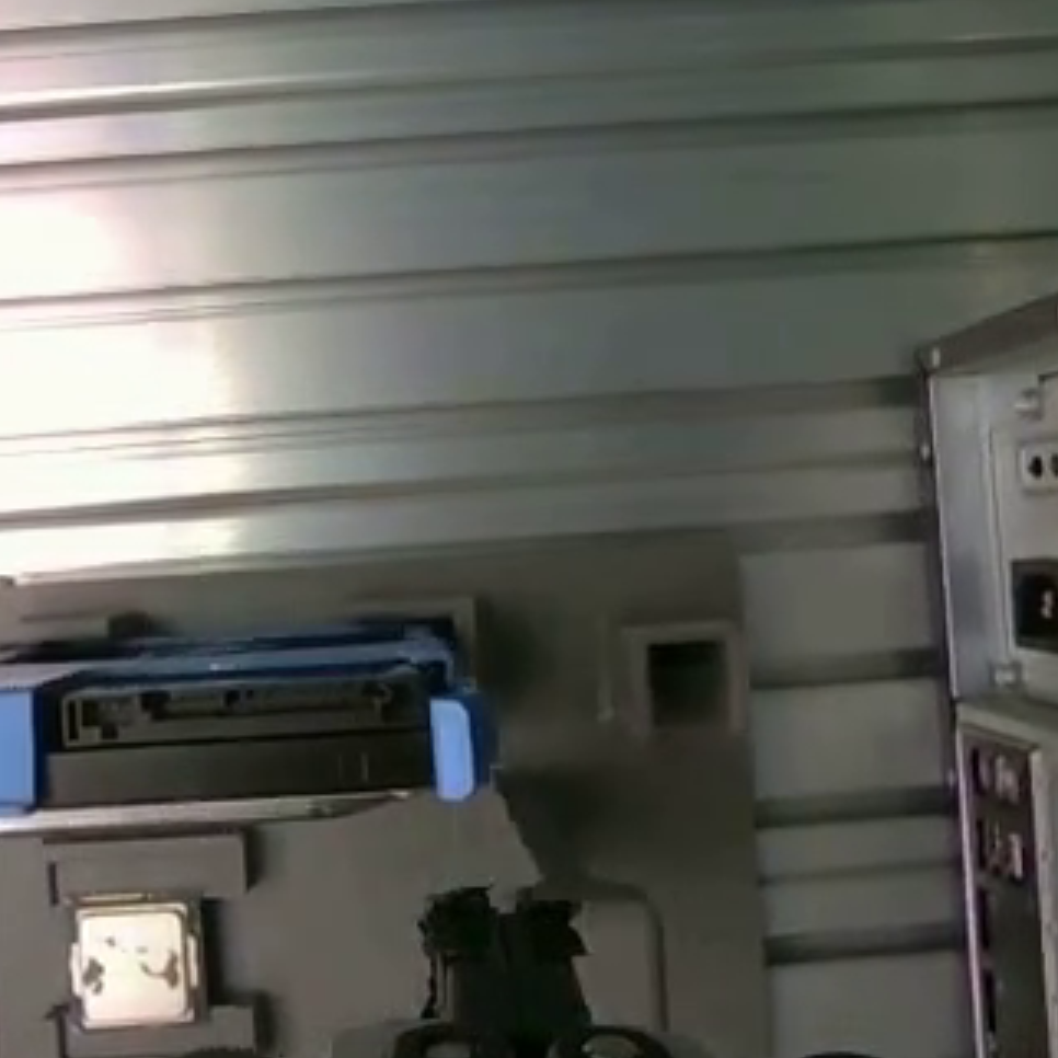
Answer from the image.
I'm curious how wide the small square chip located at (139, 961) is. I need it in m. 0.035
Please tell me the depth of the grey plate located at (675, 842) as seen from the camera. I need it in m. 0.365
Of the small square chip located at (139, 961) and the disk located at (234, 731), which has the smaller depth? disk
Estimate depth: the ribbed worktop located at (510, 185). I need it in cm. 37.5
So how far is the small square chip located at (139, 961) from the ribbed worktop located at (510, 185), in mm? 239
